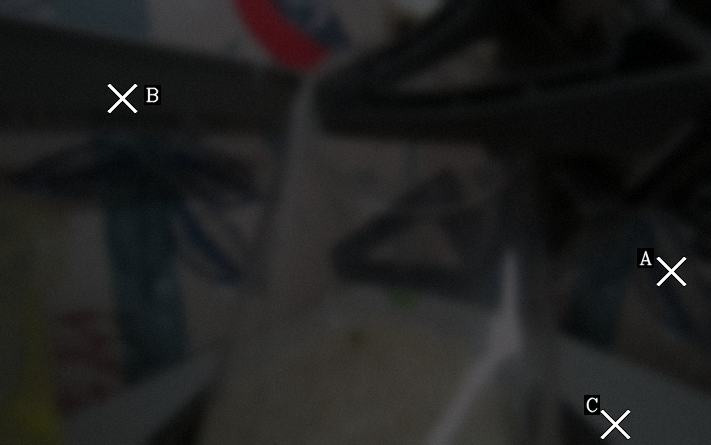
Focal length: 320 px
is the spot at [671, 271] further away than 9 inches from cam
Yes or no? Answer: yes
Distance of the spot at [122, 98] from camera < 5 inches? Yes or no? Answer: no
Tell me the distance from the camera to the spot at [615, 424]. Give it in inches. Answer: 17.3
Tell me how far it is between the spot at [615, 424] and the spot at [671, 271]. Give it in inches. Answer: 10.8
